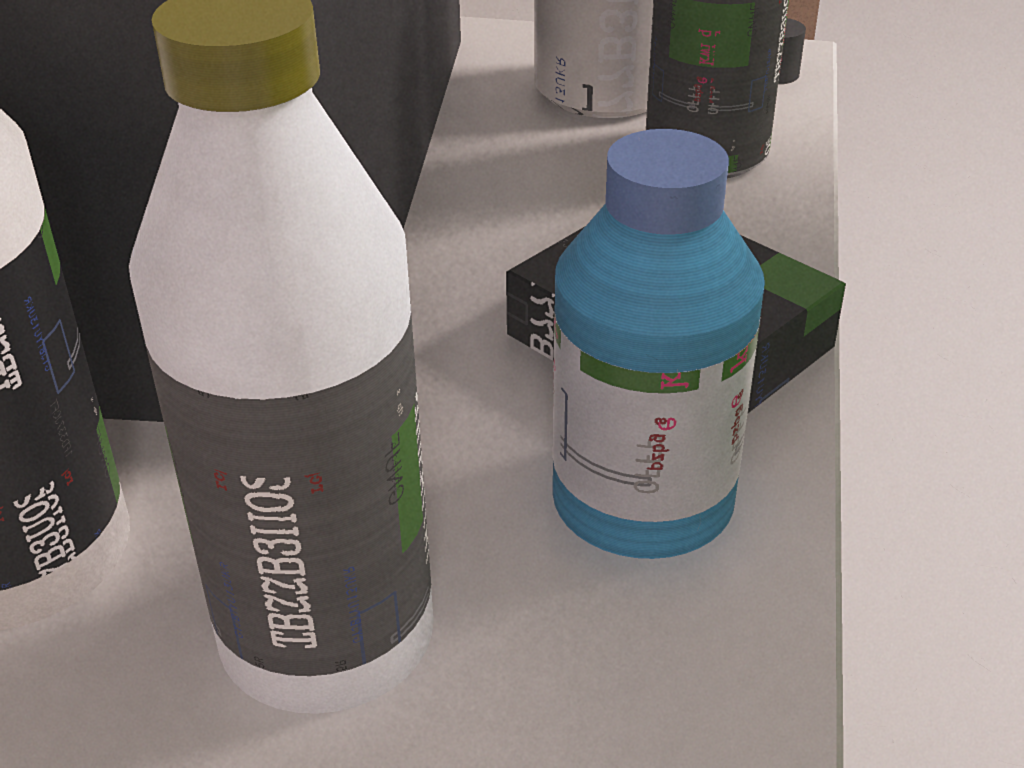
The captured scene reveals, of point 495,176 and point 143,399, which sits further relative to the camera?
point 495,176

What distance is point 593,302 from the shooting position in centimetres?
32.7

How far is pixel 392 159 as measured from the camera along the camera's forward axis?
18.87 inches

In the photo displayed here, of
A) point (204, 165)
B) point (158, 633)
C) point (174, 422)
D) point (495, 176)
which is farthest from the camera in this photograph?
point (495, 176)

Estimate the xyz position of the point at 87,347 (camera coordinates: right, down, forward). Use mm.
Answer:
(-133, -11, 404)

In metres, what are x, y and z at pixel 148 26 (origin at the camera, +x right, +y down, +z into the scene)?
(-0.094, -0.092, 0.334)

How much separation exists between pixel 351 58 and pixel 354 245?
0.527 feet

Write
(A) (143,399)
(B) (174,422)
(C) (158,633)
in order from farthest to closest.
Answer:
1. (A) (143,399)
2. (C) (158,633)
3. (B) (174,422)

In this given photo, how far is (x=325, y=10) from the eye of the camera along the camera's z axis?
365 mm

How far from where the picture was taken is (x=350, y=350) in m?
0.27

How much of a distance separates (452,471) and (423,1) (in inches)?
8.87

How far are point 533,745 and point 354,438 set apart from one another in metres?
0.10

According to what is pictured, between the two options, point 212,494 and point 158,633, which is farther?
point 158,633

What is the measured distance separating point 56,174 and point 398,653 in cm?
16.6

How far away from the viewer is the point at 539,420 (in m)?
0.42

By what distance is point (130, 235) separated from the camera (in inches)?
14.77

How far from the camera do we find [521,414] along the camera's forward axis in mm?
421

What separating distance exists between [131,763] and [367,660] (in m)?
0.06

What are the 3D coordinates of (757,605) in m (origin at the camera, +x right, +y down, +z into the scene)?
(0.068, 0.061, 0.356)

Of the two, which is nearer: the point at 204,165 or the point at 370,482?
the point at 204,165

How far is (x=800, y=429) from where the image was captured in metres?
0.41

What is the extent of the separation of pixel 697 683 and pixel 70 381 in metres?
0.18

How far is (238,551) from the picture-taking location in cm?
29.6
